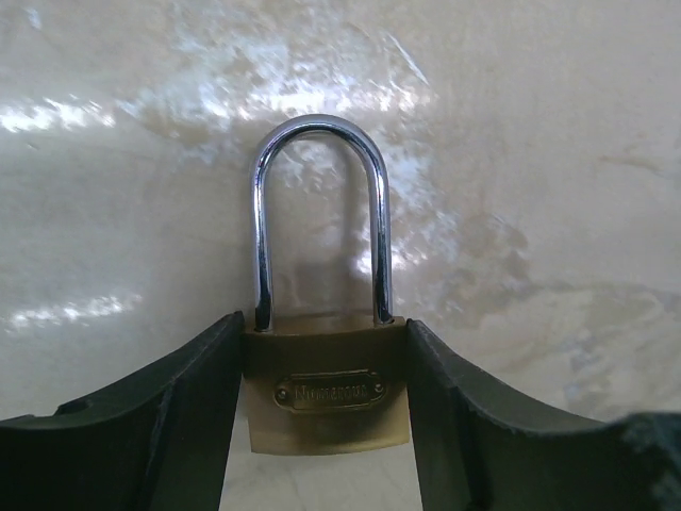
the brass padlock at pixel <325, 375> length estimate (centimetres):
11.5
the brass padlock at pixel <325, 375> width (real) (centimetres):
4.6
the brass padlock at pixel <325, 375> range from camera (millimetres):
135
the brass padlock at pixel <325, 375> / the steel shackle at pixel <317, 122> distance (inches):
3.3
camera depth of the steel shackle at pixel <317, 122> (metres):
0.138
